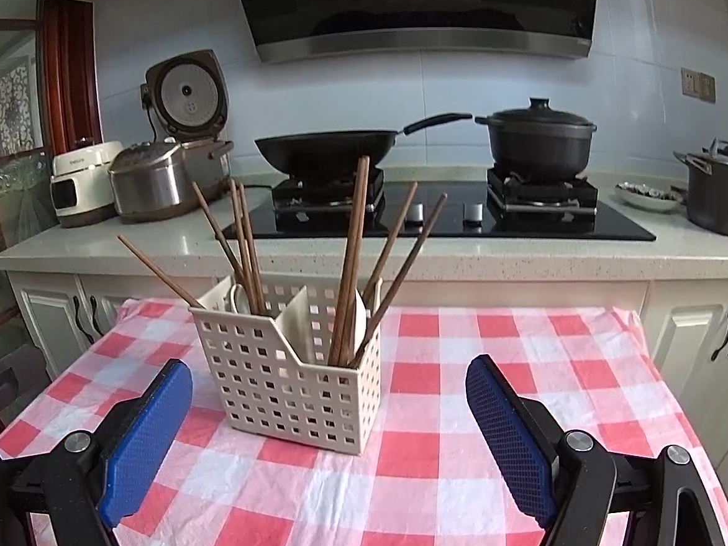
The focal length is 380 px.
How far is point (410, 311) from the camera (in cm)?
56.3
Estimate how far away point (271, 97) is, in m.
1.064
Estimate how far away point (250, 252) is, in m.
0.369
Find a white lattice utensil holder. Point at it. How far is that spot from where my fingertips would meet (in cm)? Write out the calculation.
Where the fingertips would meet: pixel (333, 368), depth ≈ 12.9 cm
White lattice utensil holder: pixel (277, 389), depth ≈ 31.5 cm
Forward = object depth − fingertip depth = 31.5 − 12.9 = 18.6 cm
Right of the fingertips ≈ -4.6 cm
Down from the fingertips ≈ 7.2 cm
Distance = √(forward² + right² + down²) = √(18.6² + (-4.6)² + 7.2²) = 20.5 cm
